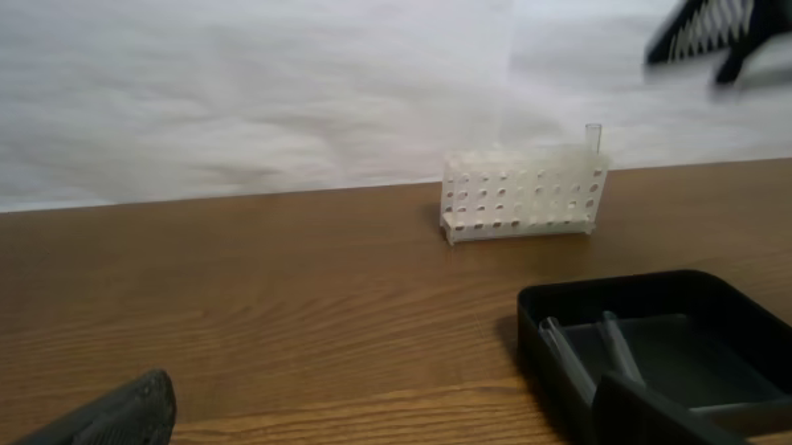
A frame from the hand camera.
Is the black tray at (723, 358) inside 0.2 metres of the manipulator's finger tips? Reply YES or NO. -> NO
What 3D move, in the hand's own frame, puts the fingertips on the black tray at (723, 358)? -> right 0.266 metres / down 0.158 metres / forward 0.196 metres
